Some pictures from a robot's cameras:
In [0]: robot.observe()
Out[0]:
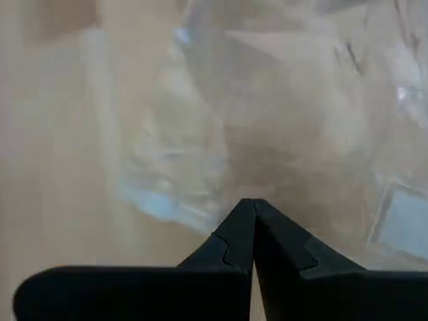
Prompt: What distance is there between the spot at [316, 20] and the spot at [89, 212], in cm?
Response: ~13.6 centimetres

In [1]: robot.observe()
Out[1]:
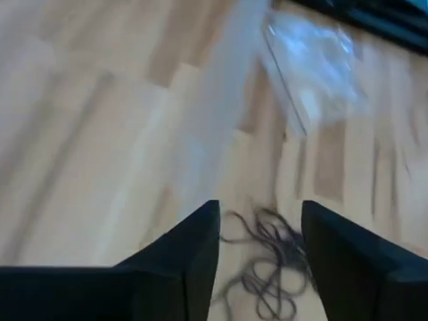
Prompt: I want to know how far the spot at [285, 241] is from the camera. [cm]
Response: ~33.3 centimetres

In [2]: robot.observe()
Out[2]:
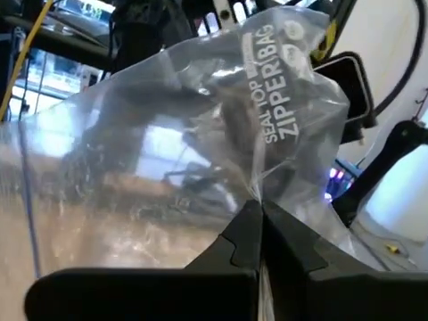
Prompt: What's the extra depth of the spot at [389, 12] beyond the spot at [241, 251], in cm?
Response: ~231.1 centimetres

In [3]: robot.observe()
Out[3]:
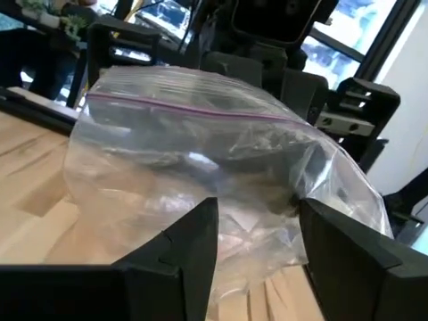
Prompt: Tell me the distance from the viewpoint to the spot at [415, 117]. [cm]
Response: ~271.4 centimetres

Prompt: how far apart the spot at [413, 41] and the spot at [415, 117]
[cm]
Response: ~71.5 centimetres

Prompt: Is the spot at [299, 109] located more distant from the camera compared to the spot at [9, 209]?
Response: nope

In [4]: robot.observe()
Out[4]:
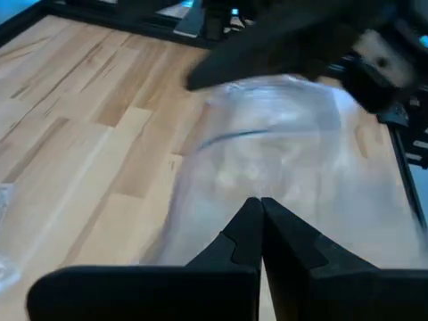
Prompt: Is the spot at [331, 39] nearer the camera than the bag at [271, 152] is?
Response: yep

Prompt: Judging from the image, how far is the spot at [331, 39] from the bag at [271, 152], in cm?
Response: ~32.1 centimetres

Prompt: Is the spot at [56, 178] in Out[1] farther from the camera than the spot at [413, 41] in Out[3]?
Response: nope

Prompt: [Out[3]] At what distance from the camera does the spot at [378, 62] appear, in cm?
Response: ~63.6 centimetres

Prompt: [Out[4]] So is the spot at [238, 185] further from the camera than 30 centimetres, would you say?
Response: yep

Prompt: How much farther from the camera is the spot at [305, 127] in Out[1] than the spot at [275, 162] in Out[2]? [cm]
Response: 29.0 centimetres

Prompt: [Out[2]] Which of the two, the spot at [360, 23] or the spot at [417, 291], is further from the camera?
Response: the spot at [360, 23]

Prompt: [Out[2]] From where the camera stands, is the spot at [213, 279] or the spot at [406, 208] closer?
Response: the spot at [213, 279]

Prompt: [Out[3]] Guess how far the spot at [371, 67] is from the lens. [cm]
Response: ~64.3 centimetres

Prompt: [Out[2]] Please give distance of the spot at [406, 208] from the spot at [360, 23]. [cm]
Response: ~193.6 centimetres

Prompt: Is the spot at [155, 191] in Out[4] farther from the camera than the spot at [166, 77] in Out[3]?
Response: yep

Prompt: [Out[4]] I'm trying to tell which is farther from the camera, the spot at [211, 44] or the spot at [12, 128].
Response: the spot at [211, 44]

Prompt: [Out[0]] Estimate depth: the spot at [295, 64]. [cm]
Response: ~12.5 centimetres

